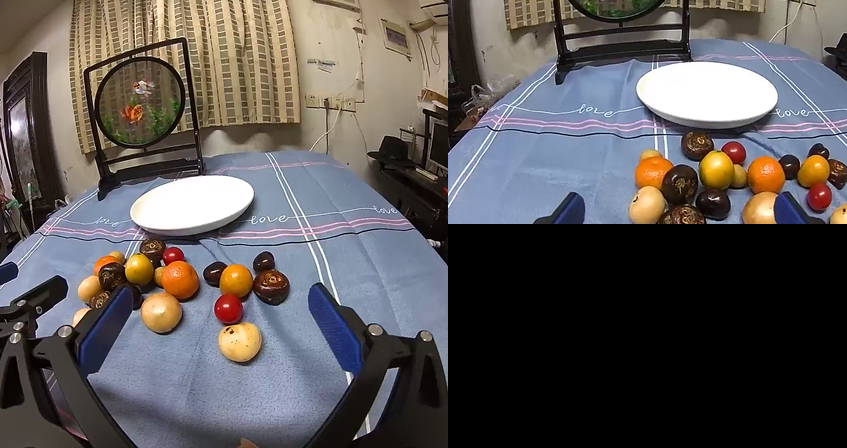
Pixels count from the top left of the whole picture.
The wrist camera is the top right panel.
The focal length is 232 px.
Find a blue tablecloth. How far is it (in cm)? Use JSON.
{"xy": [527, 189], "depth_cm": 23.8}
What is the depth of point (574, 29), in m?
1.137
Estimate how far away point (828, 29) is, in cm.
117.9
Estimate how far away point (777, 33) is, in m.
1.185
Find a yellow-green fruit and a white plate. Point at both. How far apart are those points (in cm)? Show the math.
Yellow-green fruit: at (715, 169), depth ≈ 23.0 cm
White plate: at (706, 92), depth ≈ 44.9 cm
Gap in the image plane ≈ 11.0 cm
Depth gap = 44.9 - 23.0 = 21.9 cm
Total distance = sqrt(gap in the image plane^2 + depth gap^2) = sqrt(11.0^2 + 21.9^2) = 24.5 cm
